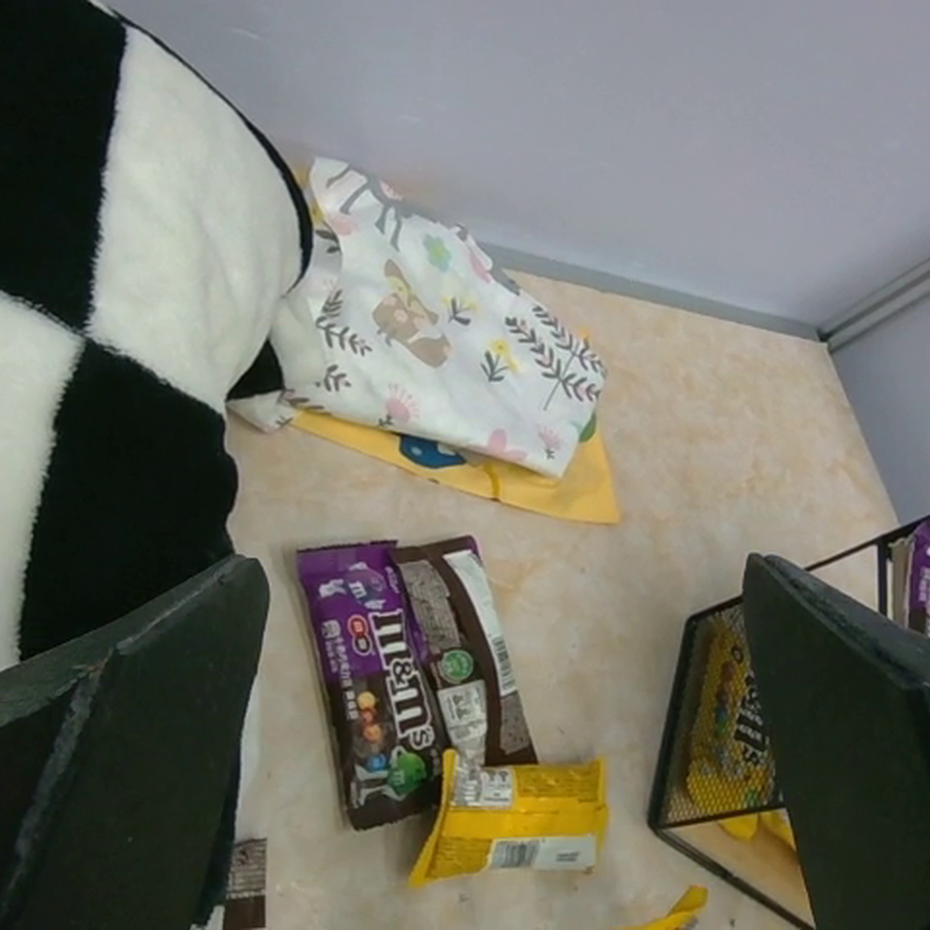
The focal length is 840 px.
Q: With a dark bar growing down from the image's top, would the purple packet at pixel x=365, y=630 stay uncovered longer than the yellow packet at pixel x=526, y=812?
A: No.
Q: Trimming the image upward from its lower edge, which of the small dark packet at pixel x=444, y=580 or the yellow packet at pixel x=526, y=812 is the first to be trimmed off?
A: The yellow packet.
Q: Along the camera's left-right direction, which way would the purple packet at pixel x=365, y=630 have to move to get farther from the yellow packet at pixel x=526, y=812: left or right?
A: Left.
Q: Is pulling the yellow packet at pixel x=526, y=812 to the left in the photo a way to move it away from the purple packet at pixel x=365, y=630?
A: No.
